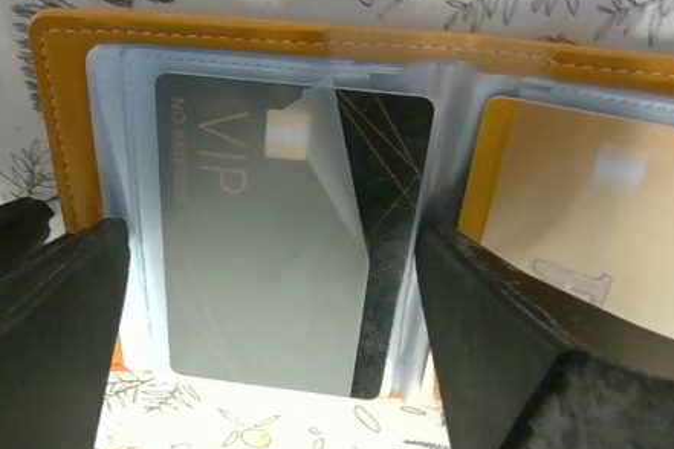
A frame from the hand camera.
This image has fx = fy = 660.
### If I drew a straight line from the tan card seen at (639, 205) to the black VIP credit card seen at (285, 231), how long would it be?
0.071 metres

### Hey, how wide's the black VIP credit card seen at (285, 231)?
0.054 metres

